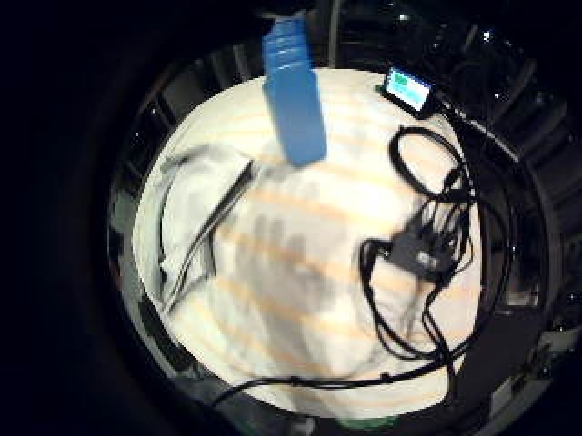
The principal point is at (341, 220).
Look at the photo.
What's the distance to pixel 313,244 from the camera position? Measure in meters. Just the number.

0.168

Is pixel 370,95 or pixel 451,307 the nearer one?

pixel 451,307

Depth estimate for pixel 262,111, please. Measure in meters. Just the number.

0.245

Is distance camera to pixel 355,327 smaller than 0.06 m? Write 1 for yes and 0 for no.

0

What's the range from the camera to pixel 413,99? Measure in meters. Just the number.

0.225

